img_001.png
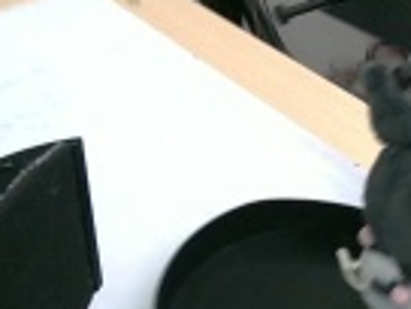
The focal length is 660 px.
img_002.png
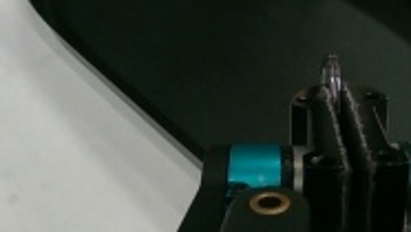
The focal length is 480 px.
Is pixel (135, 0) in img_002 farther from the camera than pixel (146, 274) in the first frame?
No
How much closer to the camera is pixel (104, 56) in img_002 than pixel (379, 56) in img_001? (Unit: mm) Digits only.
1560
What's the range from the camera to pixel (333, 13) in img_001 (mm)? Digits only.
299
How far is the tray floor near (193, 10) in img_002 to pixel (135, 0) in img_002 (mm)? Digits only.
37
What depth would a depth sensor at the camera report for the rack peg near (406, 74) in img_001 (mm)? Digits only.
256
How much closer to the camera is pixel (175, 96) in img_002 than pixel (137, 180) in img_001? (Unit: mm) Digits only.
211
